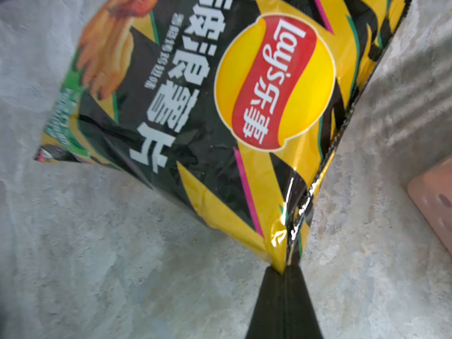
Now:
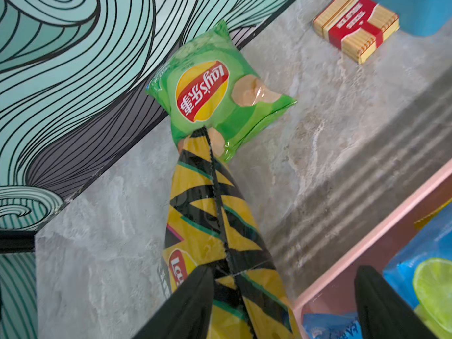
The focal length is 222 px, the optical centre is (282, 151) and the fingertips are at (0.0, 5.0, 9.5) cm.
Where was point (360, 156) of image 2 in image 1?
out of view
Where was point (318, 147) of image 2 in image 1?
[419, 6]
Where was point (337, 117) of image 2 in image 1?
out of view
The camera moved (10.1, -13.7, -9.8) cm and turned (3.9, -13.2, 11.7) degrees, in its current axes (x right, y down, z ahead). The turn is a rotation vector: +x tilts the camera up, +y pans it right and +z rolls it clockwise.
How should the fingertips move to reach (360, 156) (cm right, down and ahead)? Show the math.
In image 1: out of view, so can't triangulate
Depth ≈ 26.2 cm
Right of the camera = (x - centre x) * depth / focal length = (360 - 282) * 26.2 / 222 = 9.2 cm
Down from the camera = (y - centre y) * depth / focal length = (156 - 151) * 26.2 / 222 = 0.6 cm
Offset = (right, down, depth) - fingertips = (9.2, 0.6, 26.2) - (0.0, 5.0, 9.5) = (9.2, -4.4, 16.7) cm
Between the fingers? no
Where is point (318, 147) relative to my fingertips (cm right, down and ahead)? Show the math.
In image 1: (419, 6)
Lens distortion: small
Corrected for the turn = (419, 6) rotated by (-3.9, 13.2, -11.7) degrees = (455, -28)
Parallax in y = -28 - 147 = -175 px
Pixels from centre = -28 - 151 = -179 px
Depth = (focal length * move down - pixels from centre * move ahead) / parallax = (222 * (-13.7) - (-179) * (-9.8)) / (-175) = (-3041.4 - 1754.2) / (-175) = -4795.6 / (-175) = 27.4 cm
Right of the camera = (x - centre x) * depth / focal length = (318 - 282) * 27.4 / 222 = 4.4 cm
Down from the camera = (y - centre y) * depth / focal length = (147 - 151) * 27.4 / 222 = -0.5 cm
Offset = (right, down, depth) - fingertips = (4.4, -0.5, 27.4) - (0.0, 5.0, 9.5) = (4.4, -5.5, 17.9) cm
Between the fingers? no
